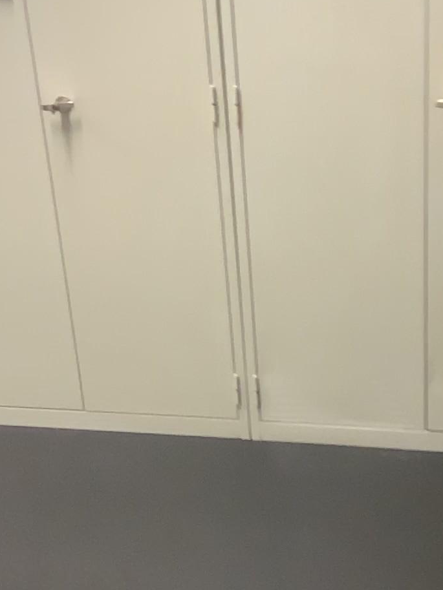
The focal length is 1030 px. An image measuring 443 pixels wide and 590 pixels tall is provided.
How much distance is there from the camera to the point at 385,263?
2.63 metres

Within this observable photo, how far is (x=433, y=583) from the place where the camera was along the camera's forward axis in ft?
7.26

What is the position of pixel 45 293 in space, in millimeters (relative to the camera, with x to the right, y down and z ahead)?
(-494, -5, 2948)

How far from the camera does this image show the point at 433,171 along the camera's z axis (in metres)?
2.51

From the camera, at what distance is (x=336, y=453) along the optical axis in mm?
2812

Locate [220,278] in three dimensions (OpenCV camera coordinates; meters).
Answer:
(0.00, -0.04, 2.78)

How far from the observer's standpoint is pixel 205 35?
2543mm

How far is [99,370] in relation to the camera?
9.83 ft

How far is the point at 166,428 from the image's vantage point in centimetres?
300

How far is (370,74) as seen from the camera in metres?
2.47

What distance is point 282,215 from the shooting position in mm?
2665

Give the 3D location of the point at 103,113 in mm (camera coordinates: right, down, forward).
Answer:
(-304, -471, 2702)
